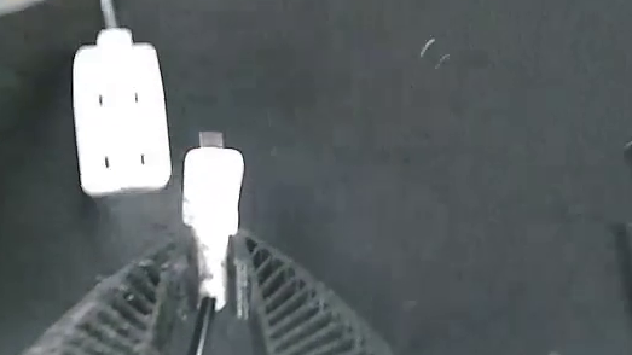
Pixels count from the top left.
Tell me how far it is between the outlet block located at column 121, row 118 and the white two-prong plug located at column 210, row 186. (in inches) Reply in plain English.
The direct distance between the outlet block located at column 121, row 118 and the white two-prong plug located at column 210, row 186 works out to 2.7 inches.

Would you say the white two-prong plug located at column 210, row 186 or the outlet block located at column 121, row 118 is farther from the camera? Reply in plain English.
For the white two-prong plug located at column 210, row 186 versus the outlet block located at column 121, row 118, the deeper object is the outlet block.

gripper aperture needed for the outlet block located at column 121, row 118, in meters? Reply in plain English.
The real width of the outlet block located at column 121, row 118 is roughly 0.030 meters.

